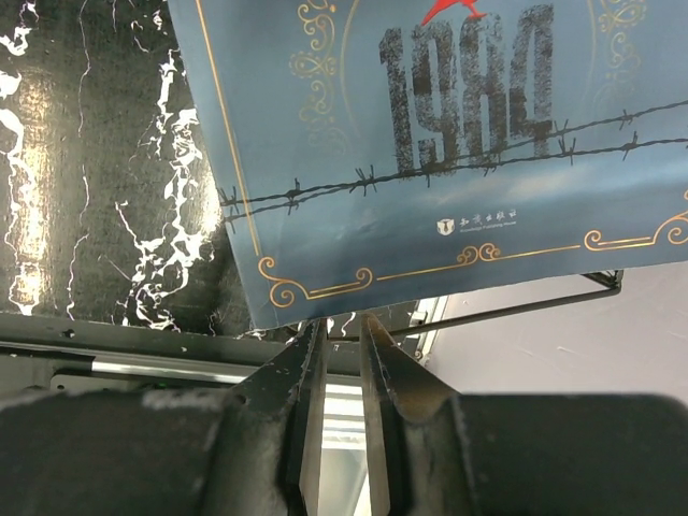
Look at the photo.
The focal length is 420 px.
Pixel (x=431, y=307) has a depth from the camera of 47.4 centimeters.
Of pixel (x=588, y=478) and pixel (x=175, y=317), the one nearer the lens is pixel (x=588, y=478).
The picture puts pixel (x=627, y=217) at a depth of 12.2 centimeters.
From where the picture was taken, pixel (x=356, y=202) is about 12.1 centimeters away.
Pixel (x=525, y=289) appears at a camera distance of 38.2 centimeters.
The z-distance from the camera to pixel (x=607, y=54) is 11.2 centimeters.
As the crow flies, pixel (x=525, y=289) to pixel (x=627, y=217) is 27.5 centimeters.
